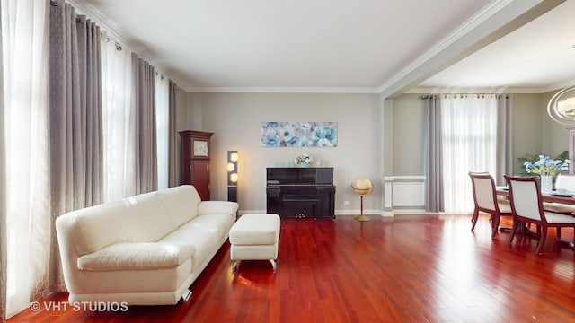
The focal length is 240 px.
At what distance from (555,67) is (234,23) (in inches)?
215

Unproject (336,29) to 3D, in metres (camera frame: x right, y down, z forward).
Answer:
(0.58, -1.58, 2.92)

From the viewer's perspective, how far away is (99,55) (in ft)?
8.52

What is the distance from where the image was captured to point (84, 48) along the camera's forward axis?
240 cm

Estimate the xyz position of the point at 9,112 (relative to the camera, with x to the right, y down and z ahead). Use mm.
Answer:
(-2067, -364, 1819)

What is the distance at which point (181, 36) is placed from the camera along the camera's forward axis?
3.12 metres

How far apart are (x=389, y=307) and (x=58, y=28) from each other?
374 cm

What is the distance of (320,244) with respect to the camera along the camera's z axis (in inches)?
141

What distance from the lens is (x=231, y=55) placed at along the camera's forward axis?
3656mm

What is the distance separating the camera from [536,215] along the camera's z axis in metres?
3.28

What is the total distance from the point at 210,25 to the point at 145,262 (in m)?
2.55

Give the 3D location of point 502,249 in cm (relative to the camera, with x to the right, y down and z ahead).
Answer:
(296, 122, 337)

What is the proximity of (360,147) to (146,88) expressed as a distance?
4246 millimetres

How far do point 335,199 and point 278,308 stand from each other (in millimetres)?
3630

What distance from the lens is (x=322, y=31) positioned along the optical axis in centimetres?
298

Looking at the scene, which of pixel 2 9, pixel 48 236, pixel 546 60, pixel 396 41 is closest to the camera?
pixel 2 9

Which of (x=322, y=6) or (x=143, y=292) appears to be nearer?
(x=143, y=292)

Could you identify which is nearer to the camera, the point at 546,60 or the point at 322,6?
the point at 322,6

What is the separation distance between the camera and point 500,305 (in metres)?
2.09

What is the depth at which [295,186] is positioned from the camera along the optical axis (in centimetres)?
508

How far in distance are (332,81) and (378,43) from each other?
1656mm

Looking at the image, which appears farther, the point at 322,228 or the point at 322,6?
the point at 322,228

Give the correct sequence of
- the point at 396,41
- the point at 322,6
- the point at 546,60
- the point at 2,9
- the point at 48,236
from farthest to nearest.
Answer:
the point at 546,60 → the point at 396,41 → the point at 322,6 → the point at 48,236 → the point at 2,9
